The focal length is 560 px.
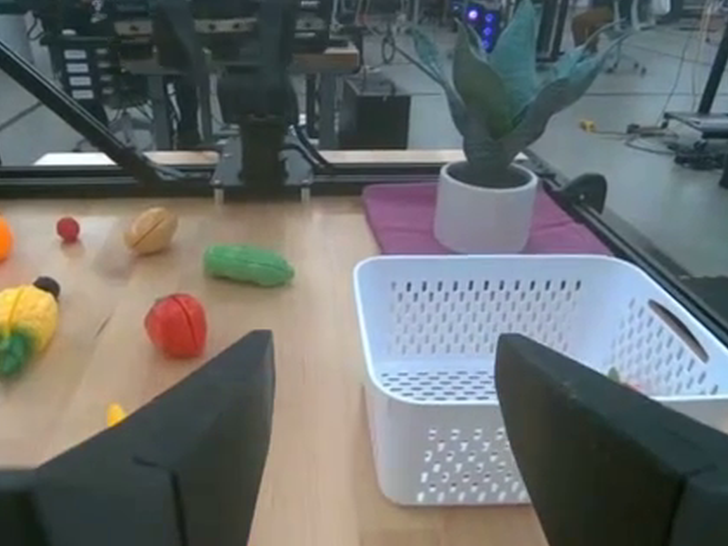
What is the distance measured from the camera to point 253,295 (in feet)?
1.669

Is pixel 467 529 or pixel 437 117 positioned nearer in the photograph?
pixel 467 529

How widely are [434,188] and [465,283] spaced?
323 millimetres

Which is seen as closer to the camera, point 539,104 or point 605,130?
point 539,104

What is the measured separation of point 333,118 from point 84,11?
40.04 inches

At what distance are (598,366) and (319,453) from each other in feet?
0.713

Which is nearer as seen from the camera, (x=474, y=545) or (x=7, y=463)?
(x=474, y=545)

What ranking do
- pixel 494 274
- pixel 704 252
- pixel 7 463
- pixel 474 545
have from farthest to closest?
pixel 704 252, pixel 494 274, pixel 7 463, pixel 474 545

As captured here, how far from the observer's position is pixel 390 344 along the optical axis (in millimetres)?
421

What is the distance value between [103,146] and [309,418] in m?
0.478

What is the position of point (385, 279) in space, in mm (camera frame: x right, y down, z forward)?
(14, 5, 401)

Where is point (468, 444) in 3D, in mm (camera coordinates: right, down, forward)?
(52, 86, 285)

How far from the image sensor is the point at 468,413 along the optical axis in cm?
27.2

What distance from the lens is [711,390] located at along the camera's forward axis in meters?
0.316

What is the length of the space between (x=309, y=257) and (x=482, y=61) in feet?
0.805

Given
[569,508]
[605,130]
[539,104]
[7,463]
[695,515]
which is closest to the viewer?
[695,515]

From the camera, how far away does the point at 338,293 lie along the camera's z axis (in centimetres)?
51.9

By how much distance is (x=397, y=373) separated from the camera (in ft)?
1.372

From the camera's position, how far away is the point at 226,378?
0.082m

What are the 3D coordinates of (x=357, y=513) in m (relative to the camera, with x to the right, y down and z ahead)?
(-0.004, 0.134, 0.313)

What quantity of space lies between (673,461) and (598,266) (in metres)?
0.370

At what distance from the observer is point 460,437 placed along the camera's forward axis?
0.280m

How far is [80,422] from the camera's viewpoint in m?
0.358
